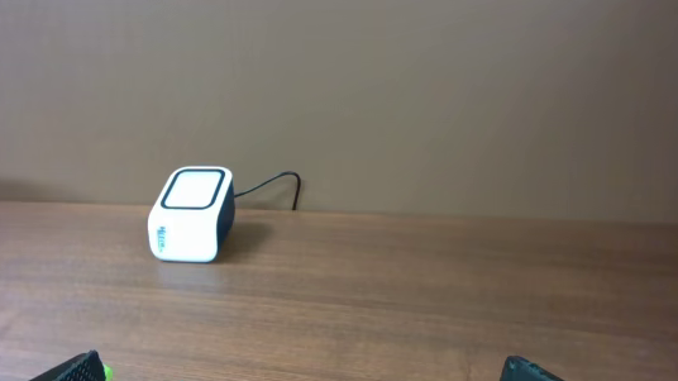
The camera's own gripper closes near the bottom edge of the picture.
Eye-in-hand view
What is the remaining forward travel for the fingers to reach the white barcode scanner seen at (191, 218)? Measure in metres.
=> 0.378 m
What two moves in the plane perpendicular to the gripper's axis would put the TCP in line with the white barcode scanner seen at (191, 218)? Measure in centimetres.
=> left by 13.4 cm / down by 12.7 cm
